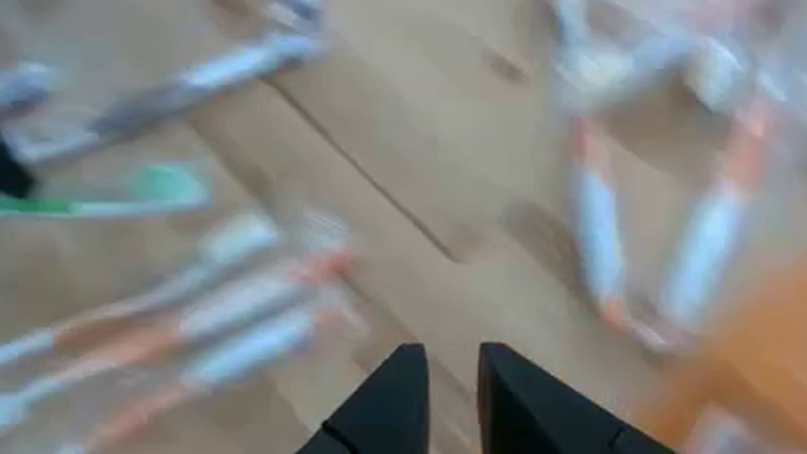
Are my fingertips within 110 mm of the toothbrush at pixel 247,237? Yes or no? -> No
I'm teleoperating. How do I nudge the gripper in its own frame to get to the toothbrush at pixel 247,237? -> Left: 80 mm, down: 37 mm, forward: 186 mm
